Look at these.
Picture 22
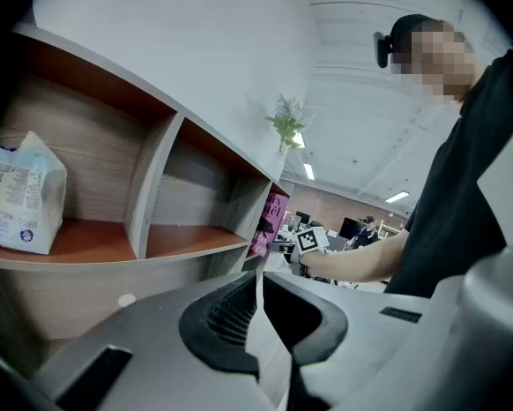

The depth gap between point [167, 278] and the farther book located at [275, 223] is 15.9 cm.
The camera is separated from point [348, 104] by 139.1 cm.
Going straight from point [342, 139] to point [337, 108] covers 81.4 cm.
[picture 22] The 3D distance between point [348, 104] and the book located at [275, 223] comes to 213.3 cm.
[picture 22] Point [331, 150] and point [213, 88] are 321.6 cm apart.
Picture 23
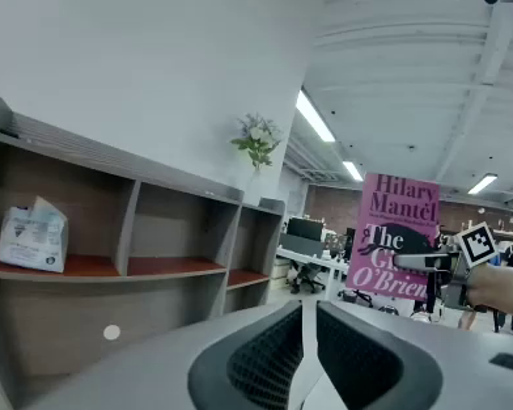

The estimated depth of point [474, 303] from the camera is 19.2 cm.
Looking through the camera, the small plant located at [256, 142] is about 65.1 cm away.
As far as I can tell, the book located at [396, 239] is 31.1 cm from the camera.
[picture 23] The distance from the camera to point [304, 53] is 101.4 cm.
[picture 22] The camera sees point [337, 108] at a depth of 155.6 cm.
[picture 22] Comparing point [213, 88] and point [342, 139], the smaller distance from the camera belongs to point [213, 88].
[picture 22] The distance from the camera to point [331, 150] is 272.5 cm.
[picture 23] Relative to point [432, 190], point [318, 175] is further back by 414.1 cm.
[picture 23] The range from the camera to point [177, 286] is 66.3 cm.
